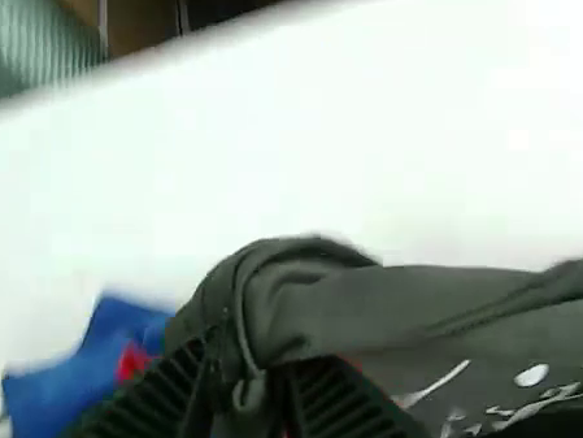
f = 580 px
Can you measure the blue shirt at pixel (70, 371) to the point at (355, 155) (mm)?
Approximately 226 millimeters.
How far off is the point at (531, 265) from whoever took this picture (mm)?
Approximately 344 millimeters.
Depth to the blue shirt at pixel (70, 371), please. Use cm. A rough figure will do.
Approximately 33 centimeters.
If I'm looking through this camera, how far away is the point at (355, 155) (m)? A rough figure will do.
Approximately 0.40 meters.
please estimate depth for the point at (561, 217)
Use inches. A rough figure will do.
Approximately 14 inches.
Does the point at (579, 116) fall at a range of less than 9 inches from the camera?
Nope.
